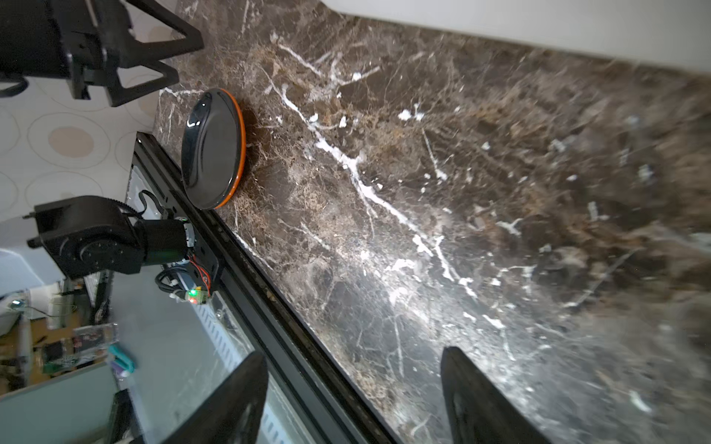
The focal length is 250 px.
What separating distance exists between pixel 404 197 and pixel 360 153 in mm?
58

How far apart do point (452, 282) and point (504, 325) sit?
1.59 inches

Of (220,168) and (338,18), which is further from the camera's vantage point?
(220,168)

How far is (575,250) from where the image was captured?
5.77 inches

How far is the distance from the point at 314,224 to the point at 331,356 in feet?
0.421

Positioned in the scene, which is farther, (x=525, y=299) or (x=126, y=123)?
(x=126, y=123)

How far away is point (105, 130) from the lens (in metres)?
0.497

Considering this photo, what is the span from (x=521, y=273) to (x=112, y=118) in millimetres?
716

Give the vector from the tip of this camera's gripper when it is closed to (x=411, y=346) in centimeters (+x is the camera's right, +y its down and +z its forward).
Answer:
(4.7, 4.6, 10.9)

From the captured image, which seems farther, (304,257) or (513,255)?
(304,257)

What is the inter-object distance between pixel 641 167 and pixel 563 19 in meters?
0.091

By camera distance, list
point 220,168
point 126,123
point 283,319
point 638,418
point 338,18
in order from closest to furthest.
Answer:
point 638,418
point 338,18
point 283,319
point 220,168
point 126,123

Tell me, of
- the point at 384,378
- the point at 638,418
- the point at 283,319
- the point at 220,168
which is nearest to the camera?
the point at 638,418

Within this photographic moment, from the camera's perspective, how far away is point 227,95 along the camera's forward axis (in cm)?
30.7

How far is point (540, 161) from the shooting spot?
0.510 feet

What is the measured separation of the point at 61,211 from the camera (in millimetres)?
281

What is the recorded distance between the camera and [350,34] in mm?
232

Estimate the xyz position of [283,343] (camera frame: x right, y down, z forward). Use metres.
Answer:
(-0.083, 0.134, 0.288)

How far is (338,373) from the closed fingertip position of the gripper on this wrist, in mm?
182

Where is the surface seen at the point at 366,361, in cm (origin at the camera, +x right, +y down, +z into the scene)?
(1.0, 12.1, 22.7)

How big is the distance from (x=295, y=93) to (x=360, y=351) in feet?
0.843

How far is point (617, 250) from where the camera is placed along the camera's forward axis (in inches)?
5.39

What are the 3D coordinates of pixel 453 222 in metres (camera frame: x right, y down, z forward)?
(0.073, 0.002, 0.184)

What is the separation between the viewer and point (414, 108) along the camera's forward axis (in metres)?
0.199

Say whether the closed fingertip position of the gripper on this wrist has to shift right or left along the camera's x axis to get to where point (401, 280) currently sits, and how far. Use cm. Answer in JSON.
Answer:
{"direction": "right", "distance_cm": 3.9}

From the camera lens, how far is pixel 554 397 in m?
0.153

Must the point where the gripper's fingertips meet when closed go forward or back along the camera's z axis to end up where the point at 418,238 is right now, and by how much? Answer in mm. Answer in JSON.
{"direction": "forward", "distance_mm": 104}
